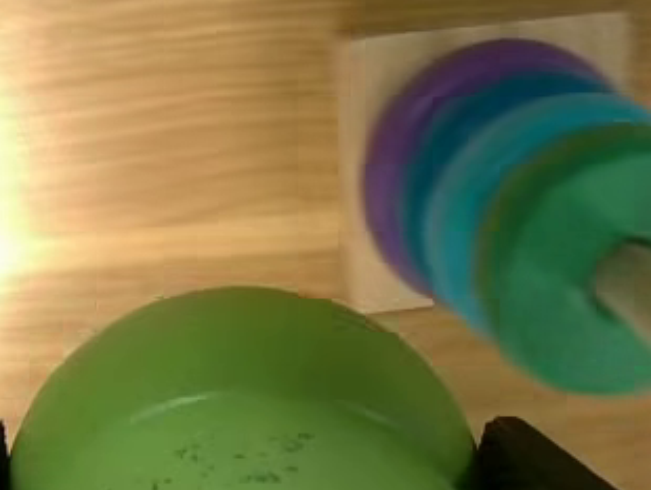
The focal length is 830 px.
Operator: Which one is closer up, the surface at (549, 301) or the surface at (330, 354)?
Robot: the surface at (330, 354)
Operator: depth from camera for the surface at (351, 291)
Robot: 25.6 centimeters
Operator: ok so the surface at (225, 324) and the surface at (47, 72), which one is further away from the camera in this shot
Robot: the surface at (47, 72)
Operator: the surface at (351, 219) or the surface at (463, 221) nearer to camera
Robot: the surface at (463, 221)
Operator: Using depth, how far is the surface at (351, 291) from the surface at (351, 219)?
Robot: 2.4 centimeters
Operator: How far is it from the surface at (47, 72) over to the surface at (549, 301)?
Robot: 15.3 centimeters
